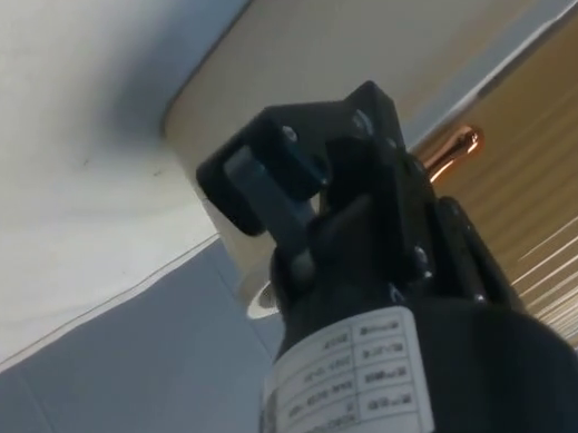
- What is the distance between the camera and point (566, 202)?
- Approx. 32.2 cm.
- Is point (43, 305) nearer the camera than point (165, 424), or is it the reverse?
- Point (43, 305).
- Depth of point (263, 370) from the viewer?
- Approx. 130.5 cm.
